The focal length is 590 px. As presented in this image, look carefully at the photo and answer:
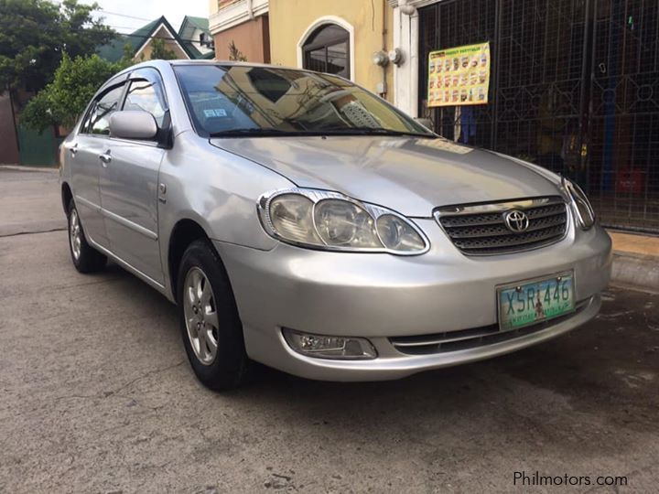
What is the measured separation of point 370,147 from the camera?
2.89 m

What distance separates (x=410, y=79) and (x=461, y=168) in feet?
19.0

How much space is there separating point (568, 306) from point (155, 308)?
106 inches

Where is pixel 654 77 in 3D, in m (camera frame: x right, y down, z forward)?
(3.12, -1.63, 5.66)

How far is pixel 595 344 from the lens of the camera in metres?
3.32

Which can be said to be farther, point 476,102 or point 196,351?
point 476,102

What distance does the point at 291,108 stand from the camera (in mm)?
3299

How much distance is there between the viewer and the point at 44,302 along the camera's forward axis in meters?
4.22

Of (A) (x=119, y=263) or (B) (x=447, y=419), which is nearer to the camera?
(B) (x=447, y=419)

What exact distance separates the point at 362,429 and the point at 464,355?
540 mm

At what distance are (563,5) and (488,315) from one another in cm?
544

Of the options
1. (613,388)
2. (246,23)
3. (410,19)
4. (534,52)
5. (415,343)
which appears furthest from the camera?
(246,23)

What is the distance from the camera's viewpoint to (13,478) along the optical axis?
2094mm

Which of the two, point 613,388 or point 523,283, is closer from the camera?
point 523,283

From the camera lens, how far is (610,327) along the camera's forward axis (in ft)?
11.8

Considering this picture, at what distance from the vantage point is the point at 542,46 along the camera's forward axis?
6.61 m

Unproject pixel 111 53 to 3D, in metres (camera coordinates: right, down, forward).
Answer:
(-11.73, -10.40, 31.75)

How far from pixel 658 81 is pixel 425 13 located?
324 cm

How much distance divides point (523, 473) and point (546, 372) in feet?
3.10

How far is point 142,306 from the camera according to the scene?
4.06 meters

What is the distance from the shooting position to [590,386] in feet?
9.09

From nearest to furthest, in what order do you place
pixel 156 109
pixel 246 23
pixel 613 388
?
1. pixel 613 388
2. pixel 156 109
3. pixel 246 23

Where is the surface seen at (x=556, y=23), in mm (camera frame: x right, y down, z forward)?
(2488, -2448, 6465)
